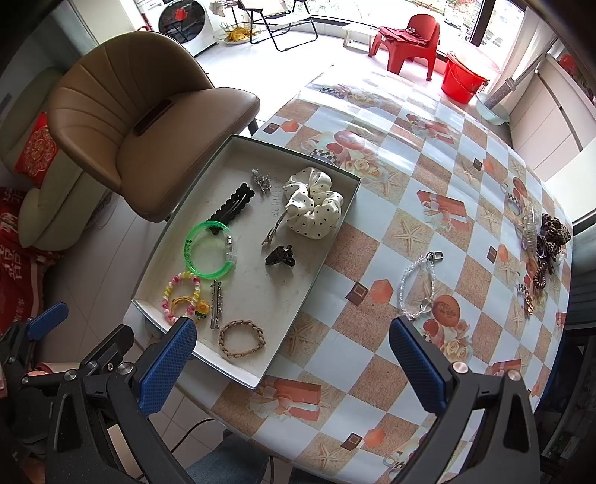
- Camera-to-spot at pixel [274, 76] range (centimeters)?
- around 120.4 centimeters
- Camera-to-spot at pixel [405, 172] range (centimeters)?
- around 31.4 centimeters
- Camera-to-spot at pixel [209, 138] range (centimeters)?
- around 52.3 centimeters
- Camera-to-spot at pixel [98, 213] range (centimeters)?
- around 104.8 centimeters
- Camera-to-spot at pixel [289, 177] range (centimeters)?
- around 31.9 centimeters
